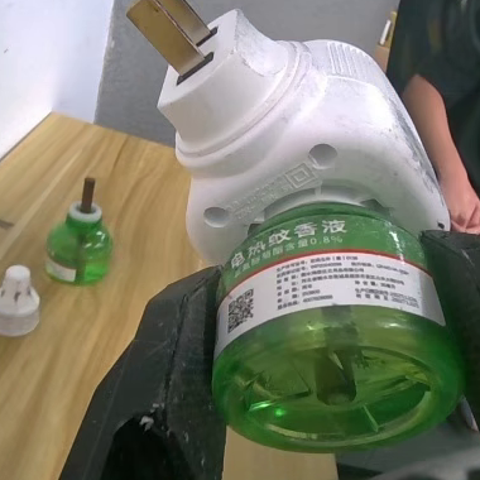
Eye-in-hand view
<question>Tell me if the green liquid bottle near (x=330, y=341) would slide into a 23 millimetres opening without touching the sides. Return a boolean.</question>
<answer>False</answer>
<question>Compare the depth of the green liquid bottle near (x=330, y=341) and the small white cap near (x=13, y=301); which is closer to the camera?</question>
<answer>The green liquid bottle</answer>
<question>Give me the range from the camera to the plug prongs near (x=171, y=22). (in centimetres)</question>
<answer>10.0 centimetres</answer>
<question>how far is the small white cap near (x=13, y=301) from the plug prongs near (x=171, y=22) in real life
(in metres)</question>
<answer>0.225 metres</answer>
